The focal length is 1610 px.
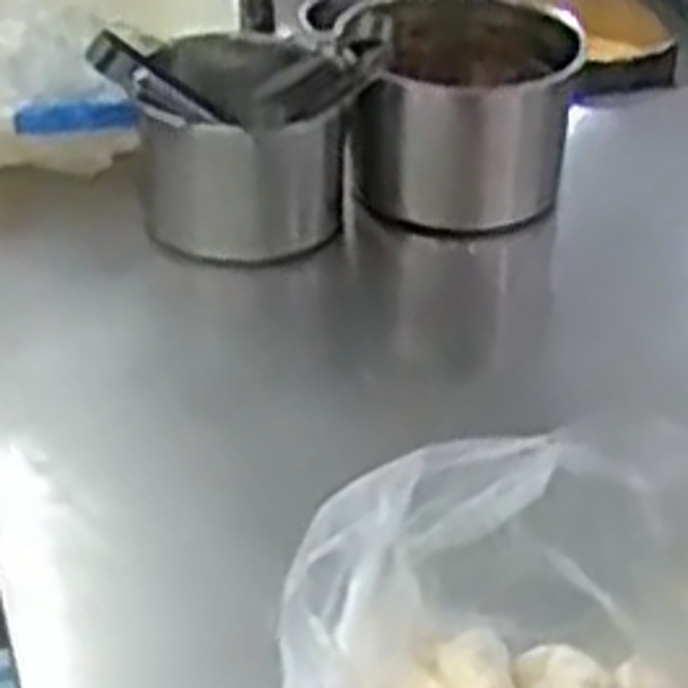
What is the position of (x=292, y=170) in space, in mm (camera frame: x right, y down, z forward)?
(-35, -121, 1168)

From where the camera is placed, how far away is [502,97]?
1164 mm

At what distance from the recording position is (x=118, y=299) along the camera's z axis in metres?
1.211

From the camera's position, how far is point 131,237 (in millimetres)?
1234

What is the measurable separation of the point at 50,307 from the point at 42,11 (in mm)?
209

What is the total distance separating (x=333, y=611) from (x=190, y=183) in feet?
1.808

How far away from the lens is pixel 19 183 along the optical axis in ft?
4.273

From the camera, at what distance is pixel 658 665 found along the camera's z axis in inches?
27.64

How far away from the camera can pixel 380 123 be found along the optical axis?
1.172 m

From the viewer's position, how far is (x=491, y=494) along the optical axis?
2.312ft

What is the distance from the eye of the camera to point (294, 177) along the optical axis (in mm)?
1173

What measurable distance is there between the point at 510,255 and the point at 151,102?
28.5 cm

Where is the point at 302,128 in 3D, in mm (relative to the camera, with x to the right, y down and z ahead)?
(-27, -146, 1141)

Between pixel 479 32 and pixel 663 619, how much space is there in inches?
25.23

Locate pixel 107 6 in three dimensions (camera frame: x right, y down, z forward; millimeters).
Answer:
(-167, -239, 1218)

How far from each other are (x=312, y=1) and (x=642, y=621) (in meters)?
1.038

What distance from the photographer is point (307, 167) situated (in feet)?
3.853
